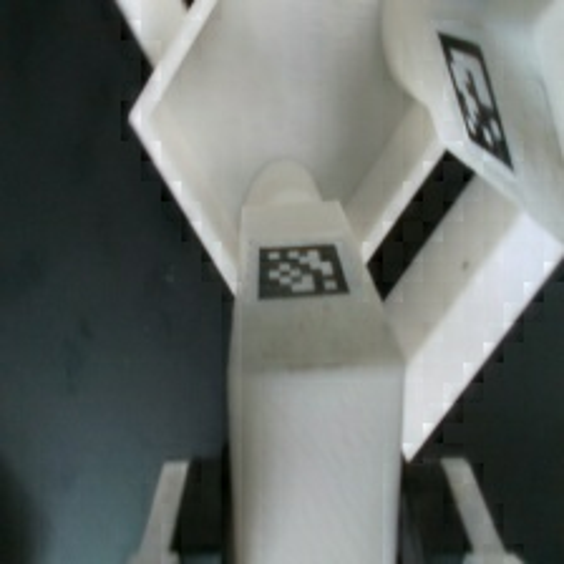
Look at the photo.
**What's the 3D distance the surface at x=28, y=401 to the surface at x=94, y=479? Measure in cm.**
Somewhere around 3.2 cm.

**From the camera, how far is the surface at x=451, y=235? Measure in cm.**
It's about 14.7 cm away.

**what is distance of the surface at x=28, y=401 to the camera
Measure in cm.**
The depth is 16.2 cm.

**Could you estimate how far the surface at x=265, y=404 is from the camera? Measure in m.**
I'd estimate 0.067 m.

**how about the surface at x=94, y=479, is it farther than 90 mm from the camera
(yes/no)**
yes

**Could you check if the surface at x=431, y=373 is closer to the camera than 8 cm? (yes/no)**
no

